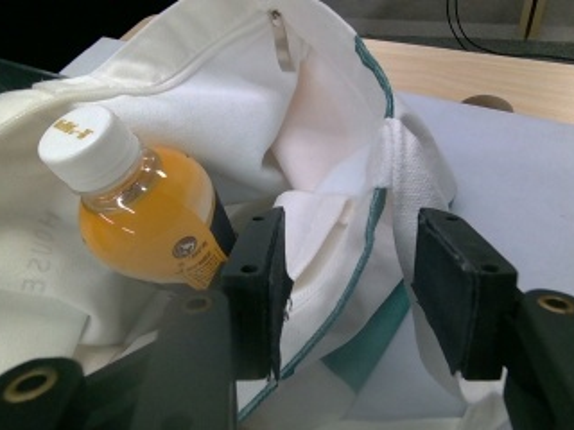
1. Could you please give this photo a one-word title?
Packing
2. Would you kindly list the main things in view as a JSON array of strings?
["bottle of orange liquid with a white cap", "white fabric bag with green trim", "black gripper fingers", "light-coloured table surface", "black cables"]
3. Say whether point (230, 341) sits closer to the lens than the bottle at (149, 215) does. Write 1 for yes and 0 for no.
1
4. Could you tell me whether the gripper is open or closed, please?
It is open.
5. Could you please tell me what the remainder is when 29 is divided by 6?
The remainder is 5 when 29 is divided by 6.
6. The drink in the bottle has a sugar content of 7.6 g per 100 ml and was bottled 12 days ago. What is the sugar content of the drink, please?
7.6 g per 100 ml
